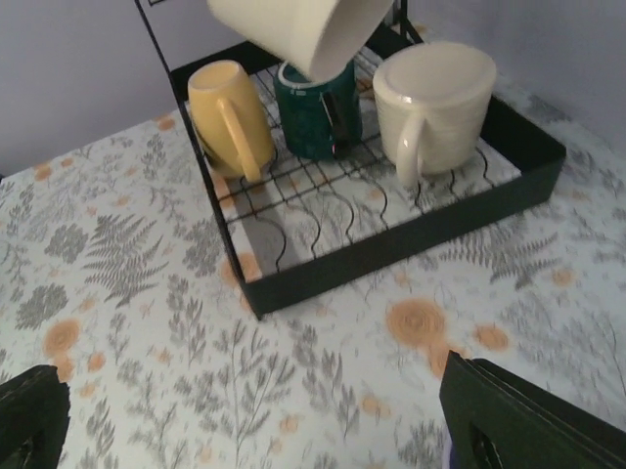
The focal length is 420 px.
What width must the gripper clear to close on the beige mug at pixel 226,105, in cm?
Answer: 7.3
How long is the beige mug at pixel 226,105 from one end to the other, in cm?
Answer: 12.8
From the camera's point of view, which is nearer: the cream mug at pixel 433,80 or the rack at pixel 327,222?
Answer: cream mug
